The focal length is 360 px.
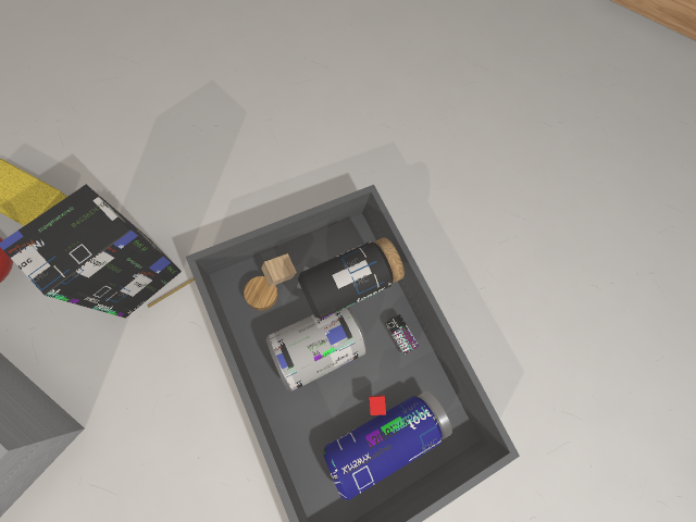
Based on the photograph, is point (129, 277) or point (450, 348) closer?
point (129, 277)

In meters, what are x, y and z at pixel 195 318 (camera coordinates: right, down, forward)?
(-0.207, 0.077, 0.481)

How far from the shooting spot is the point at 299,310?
0.500m

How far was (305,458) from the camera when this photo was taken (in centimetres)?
44.9

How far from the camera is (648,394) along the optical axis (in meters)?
0.539

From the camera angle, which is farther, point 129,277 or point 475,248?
point 475,248

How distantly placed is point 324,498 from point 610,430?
0.419 m

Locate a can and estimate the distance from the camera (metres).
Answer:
[315, 347], 0.417 metres

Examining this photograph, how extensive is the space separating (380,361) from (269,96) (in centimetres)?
46.3

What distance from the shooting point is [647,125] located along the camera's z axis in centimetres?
69.5

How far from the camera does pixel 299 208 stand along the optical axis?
547 millimetres

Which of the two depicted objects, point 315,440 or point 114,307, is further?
point 315,440

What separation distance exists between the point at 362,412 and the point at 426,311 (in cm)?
15.9

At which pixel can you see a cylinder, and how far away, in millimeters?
[260,294], 476 millimeters

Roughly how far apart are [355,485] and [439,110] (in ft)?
1.947

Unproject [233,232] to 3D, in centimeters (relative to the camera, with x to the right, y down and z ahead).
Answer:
(-16.8, -4.2, 52.2)

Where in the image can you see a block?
(278, 270)

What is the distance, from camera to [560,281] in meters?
0.573

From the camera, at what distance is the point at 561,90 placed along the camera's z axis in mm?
690

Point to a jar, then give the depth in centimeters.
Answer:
[386,444], 41.0 centimeters

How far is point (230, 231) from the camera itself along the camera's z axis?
522mm
